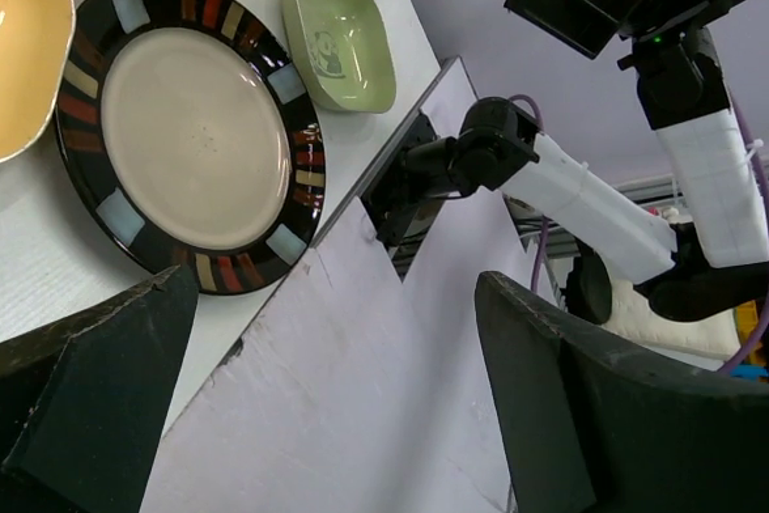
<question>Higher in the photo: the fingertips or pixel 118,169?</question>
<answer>Pixel 118,169.</answer>
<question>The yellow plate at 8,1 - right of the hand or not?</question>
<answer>No.</answer>
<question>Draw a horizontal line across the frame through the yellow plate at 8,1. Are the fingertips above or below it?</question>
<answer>Below.</answer>
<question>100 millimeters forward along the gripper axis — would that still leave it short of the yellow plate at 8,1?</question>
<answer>Yes.</answer>
